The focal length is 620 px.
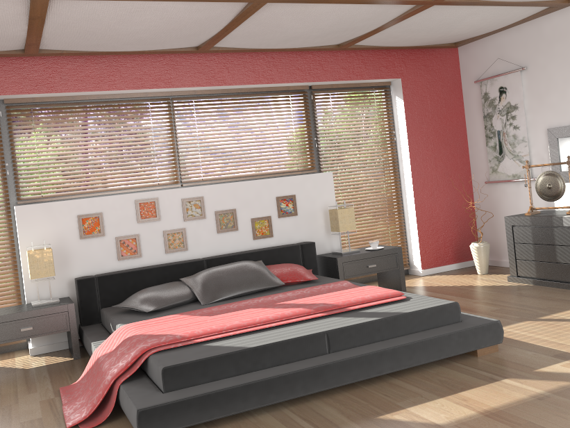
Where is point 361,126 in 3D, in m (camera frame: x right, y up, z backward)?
(0.81, 0.93, -6.51)

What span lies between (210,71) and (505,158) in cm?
314

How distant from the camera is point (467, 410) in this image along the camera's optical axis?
2.89 meters

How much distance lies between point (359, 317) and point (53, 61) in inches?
131

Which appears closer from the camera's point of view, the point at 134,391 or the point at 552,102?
the point at 134,391

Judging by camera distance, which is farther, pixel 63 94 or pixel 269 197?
pixel 269 197

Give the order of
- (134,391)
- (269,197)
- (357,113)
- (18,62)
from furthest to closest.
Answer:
(357,113) → (269,197) → (18,62) → (134,391)

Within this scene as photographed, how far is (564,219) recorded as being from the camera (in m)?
5.16

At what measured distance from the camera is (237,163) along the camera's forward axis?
5985mm

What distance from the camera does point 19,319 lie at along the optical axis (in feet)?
14.6

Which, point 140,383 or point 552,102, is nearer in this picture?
point 140,383

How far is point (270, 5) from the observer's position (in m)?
4.25

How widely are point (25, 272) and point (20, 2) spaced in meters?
2.20

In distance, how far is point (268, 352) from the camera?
3249 mm

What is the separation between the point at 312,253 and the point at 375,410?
9.13 feet

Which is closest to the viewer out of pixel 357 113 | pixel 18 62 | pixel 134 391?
pixel 134 391

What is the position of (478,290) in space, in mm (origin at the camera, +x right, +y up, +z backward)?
(1717, -679, -5536)

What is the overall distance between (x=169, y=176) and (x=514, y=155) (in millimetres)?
3441

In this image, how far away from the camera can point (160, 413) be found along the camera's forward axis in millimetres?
2853

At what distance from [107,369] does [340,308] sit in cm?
142

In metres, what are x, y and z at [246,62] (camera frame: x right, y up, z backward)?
(-0.36, 1.43, -5.77)

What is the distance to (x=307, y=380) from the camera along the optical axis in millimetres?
3168

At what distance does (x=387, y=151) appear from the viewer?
6.71 meters
